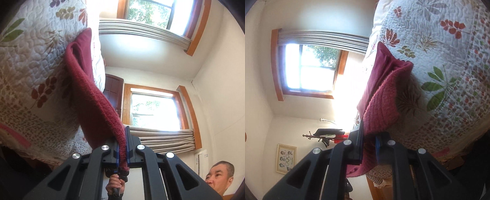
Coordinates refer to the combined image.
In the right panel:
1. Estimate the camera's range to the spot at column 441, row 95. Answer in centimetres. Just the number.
22.5
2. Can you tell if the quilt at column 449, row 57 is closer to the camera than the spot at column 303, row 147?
yep
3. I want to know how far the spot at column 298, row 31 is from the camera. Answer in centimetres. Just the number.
126.5
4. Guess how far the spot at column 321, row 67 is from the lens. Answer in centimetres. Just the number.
211.7
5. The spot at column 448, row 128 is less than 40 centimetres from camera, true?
yep
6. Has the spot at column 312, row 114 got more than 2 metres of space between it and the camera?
yep
